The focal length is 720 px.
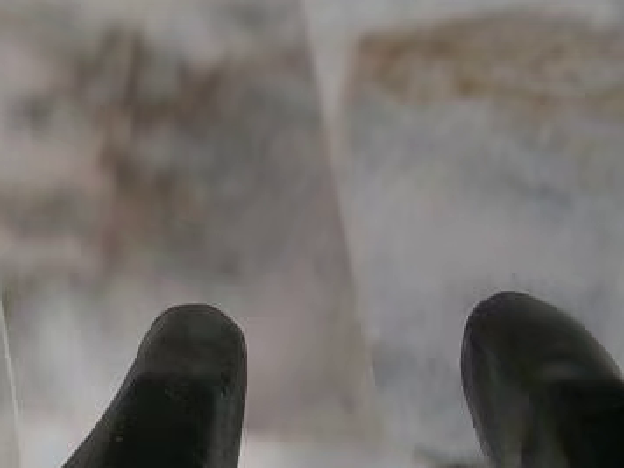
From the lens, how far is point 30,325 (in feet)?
2.10

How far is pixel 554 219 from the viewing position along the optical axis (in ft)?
2.27

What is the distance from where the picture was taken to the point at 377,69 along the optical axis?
2.324ft

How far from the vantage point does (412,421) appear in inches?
25.30

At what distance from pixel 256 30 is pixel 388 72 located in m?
0.13

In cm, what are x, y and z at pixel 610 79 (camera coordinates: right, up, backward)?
(30.2, 15.5, -73.1)

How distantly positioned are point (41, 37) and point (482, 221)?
1.502 feet

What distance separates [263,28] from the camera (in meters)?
0.71

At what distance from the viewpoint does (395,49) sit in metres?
0.71

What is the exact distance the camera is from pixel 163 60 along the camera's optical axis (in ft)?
2.28

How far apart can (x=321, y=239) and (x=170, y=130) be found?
0.579ft

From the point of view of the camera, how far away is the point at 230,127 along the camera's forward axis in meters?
0.69

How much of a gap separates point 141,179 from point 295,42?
0.657 ft

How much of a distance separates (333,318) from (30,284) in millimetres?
281

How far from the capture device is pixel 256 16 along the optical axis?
2.331 ft

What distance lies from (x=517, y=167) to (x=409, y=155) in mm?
108

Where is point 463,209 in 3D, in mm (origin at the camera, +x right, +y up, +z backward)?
(145, 23, -686)

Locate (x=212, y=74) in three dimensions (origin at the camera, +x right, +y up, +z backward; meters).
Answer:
(-0.095, 0.152, -0.696)
